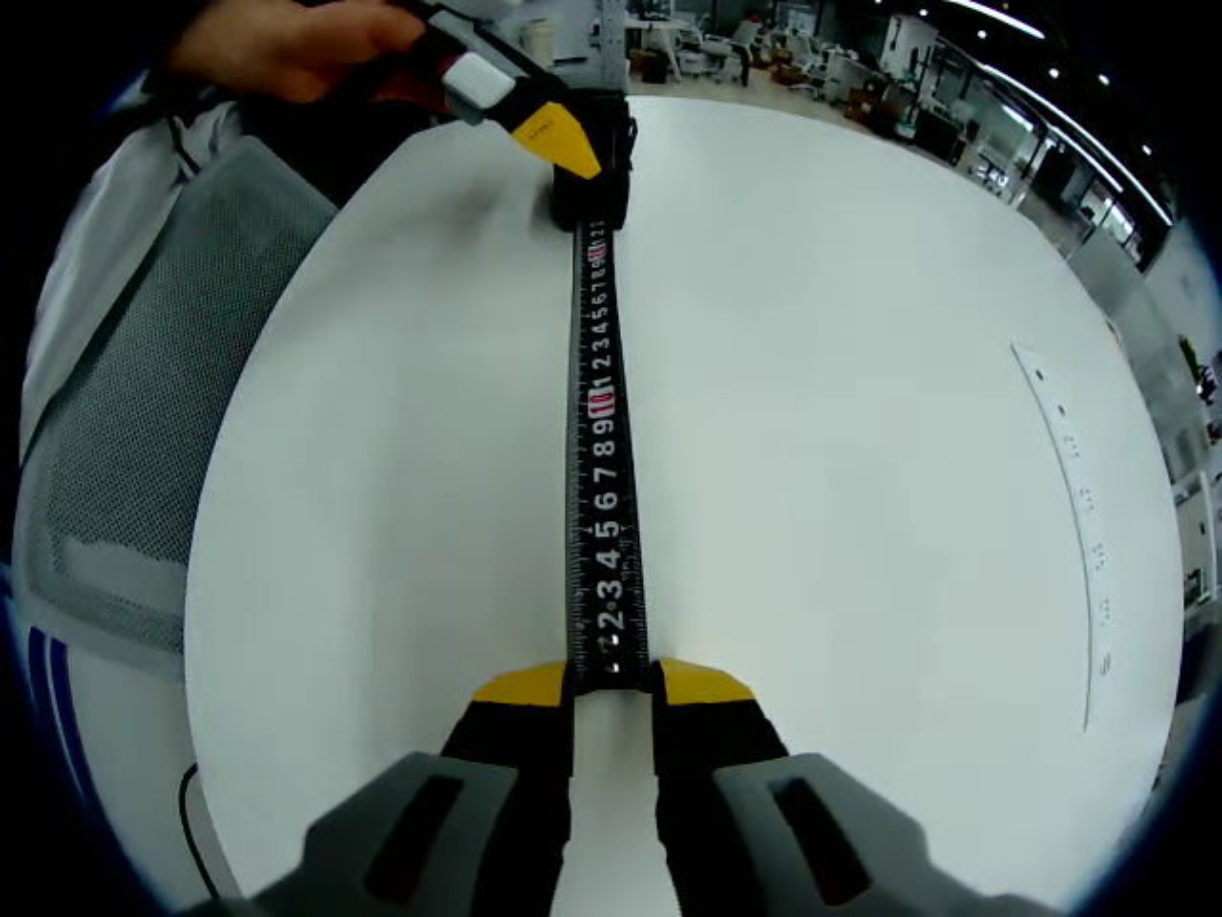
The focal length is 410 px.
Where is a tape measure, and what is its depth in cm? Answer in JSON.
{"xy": [608, 631], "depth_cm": 11.5}
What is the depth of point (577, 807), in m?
0.107
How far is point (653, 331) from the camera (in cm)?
18.4
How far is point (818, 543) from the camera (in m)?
0.144
